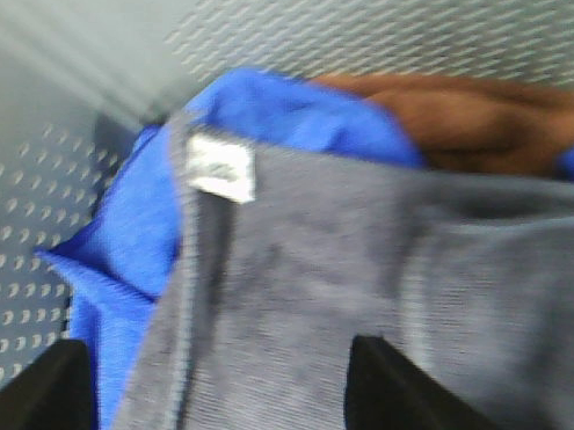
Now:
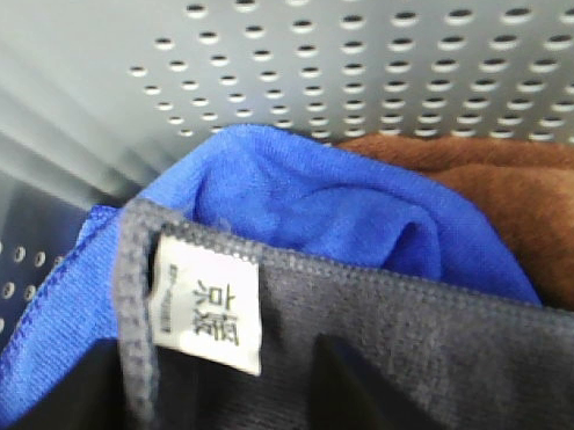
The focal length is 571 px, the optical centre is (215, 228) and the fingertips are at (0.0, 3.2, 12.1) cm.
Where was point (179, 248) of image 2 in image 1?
[202, 141]
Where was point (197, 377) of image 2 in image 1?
[219, 208]
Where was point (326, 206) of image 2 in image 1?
[294, 119]
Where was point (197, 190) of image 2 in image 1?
[213, 110]
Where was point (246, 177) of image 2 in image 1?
[243, 102]
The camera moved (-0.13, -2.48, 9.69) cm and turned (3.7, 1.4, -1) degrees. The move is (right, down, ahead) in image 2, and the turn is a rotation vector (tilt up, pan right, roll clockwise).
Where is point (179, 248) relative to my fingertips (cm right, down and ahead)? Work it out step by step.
In image 1: (202, 141)
Lens distortion: small
Corrected for the turn = (202, 141) rotated by (-3.7, -1.4, 1) degrees = (189, 178)
Disparity in y = 178 - 248 = -70 px
Pixels from centre = 178 - 228 = -50 px
Depth = (focal length * move down - pixels from centre * move ahead) / disparity = (571 * (-2.48) - (-50) * 9.69) / (-70) = (-1416.08 - (-484.5)) / (-70) = -931.58 / (-70) = 13.3 cm
Right of the camera = (x - centre x) * depth / focal length = (179 - 215) * 13.3 / 571 = -0.8 cm
Down from the camera = (y - centre y) * depth / focal length = (248 - 228) * 13.3 / 571 = 0.5 cm
From the fingertips = (right, down, depth) - fingertips = (-0.8, 0.5, 13.3) - (0.0, 3.2, 12.1) = (-0.8, -2.7, 1.2) cm
Would the fingertips close on that exact spot? no
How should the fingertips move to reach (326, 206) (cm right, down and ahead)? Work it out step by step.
In image 1: (294, 119)
Lens distortion: small
Corrected for the turn = (294, 119) rotated by (-3.7, -1.4, 1) degrees = (281, 158)
Disparity in y = 158 - 206 = -48 px
Pixels from centre = 158 - 228 = -70 px
Depth = (focal length * move down - pixels from centre * move ahead) / disparity = (571 * (-2.48) - (-70) * 9.69) / (-48) = (-1416.08 - (-678.3)) / (-48) = -737.78 / (-48) = 15.4 cm
Right of the camera = (x - centre x) * depth / focal length = (326 - 215) * 15.4 / 571 = 3.0 cm
Down from the camera = (y - centre y) * depth / focal length = (206 - 228) * 15.4 / 571 = -0.6 cm
From the fingertips = (right, down, depth) - fingertips = (3.0, -0.6, 15.4) - (0.0, 3.2, 12.1) = (3.0, -3.8, 3.3) cm
Would the fingertips close on that exact spot? no
